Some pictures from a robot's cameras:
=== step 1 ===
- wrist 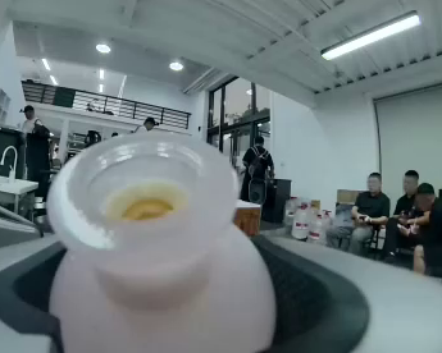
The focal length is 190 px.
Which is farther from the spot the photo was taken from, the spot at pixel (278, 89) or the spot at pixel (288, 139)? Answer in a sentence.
Measured from the camera, the farther of the spot at pixel (278, 89) and the spot at pixel (288, 139) is the spot at pixel (288, 139).
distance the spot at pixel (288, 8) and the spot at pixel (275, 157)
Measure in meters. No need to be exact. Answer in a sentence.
The vector from the spot at pixel (288, 8) to the spot at pixel (275, 157) has a length of 3.4 m.
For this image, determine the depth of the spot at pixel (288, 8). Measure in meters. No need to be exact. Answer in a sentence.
The camera sees the spot at pixel (288, 8) at a depth of 1.6 m.
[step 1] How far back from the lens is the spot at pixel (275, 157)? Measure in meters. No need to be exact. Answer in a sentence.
The camera is separated from the spot at pixel (275, 157) by 4.7 m.
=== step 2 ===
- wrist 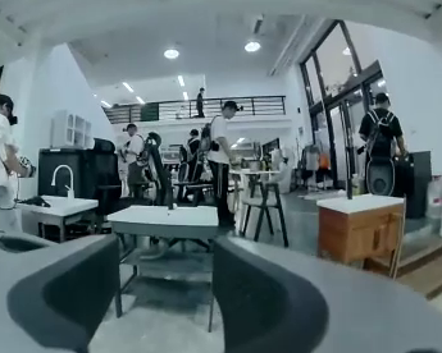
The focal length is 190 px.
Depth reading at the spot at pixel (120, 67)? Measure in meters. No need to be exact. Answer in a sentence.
The distance between the camera and the spot at pixel (120, 67) comes out to 6.0 m.
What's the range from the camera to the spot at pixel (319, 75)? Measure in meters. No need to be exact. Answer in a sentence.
From the viewpoint of this photo, the spot at pixel (319, 75) is 5.5 m away.
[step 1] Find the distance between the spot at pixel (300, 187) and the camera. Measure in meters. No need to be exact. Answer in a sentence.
The distance between the lens and the spot at pixel (300, 187) is 4.2 m.
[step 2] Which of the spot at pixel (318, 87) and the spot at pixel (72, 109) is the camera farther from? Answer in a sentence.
Depth comparison of the spot at pixel (318, 87) and the spot at pixel (72, 109): the farther is the spot at pixel (318, 87).
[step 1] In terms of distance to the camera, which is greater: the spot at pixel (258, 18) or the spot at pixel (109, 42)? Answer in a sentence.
Given the spot at pixel (258, 18) and the spot at pixel (109, 42), the farther one from the lens is the spot at pixel (109, 42).
